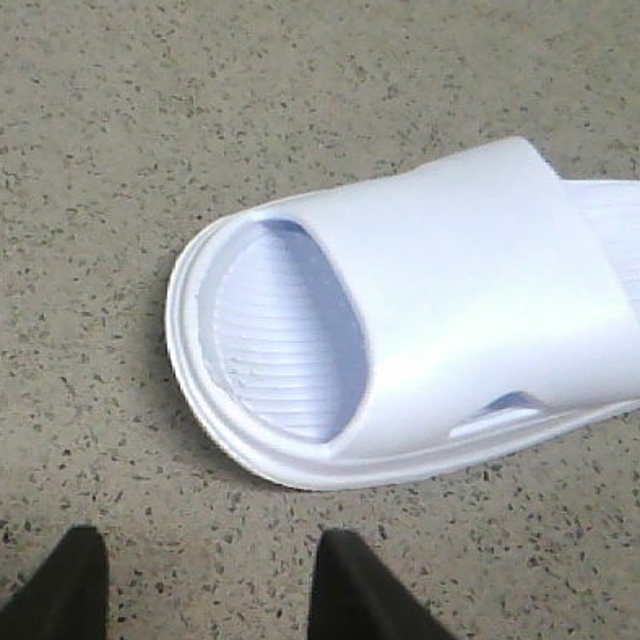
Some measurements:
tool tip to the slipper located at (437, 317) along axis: 11.1 cm
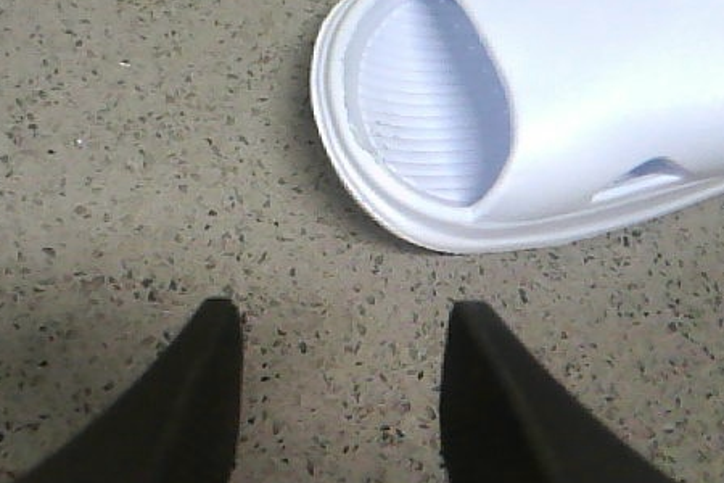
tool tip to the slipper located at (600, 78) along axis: 11.3 cm
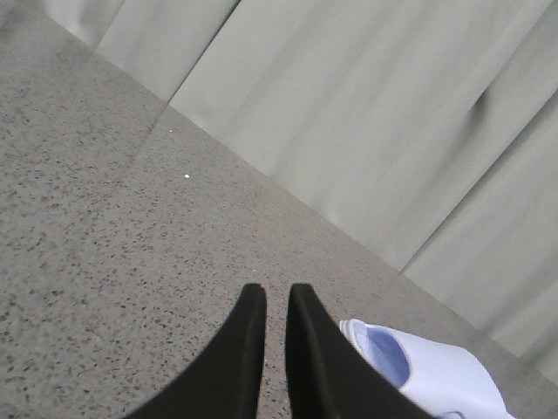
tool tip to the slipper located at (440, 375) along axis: 15.3 cm
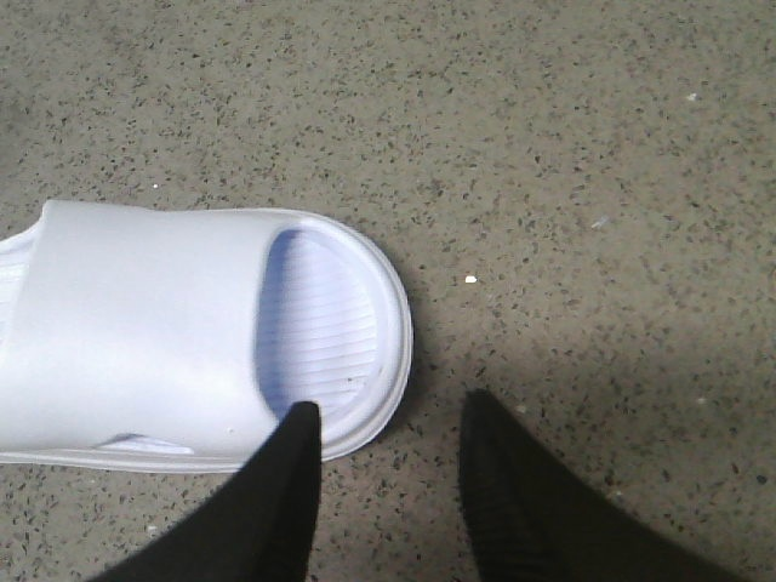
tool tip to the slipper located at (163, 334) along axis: 7.2 cm
